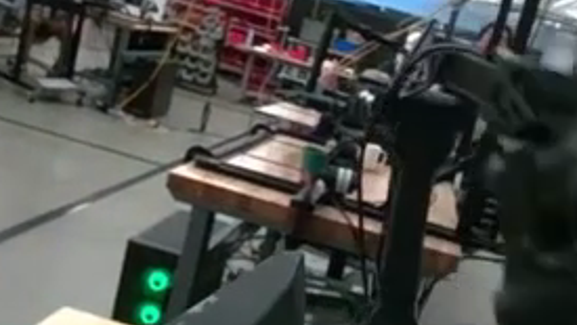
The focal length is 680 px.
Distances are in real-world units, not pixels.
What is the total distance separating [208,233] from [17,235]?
5.773 feet

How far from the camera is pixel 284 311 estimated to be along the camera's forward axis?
9.1cm

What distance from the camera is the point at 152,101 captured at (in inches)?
233.68

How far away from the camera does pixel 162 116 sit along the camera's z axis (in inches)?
236.72

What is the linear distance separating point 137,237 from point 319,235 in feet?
2.541

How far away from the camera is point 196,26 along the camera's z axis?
5805mm

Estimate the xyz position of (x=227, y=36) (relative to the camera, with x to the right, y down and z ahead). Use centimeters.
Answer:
(-47.6, -103.9, 576.6)

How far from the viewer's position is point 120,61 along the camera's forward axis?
5.864 m

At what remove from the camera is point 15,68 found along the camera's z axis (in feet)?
19.579

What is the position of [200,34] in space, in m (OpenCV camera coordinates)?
(-0.701, -1.058, 5.807)

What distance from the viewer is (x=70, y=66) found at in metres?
5.977

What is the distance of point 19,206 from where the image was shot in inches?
150.47

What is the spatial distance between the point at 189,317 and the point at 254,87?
5.743 meters

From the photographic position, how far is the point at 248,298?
0.088 m

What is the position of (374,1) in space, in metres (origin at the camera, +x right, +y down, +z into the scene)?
(0.710, -1.309, 5.477)
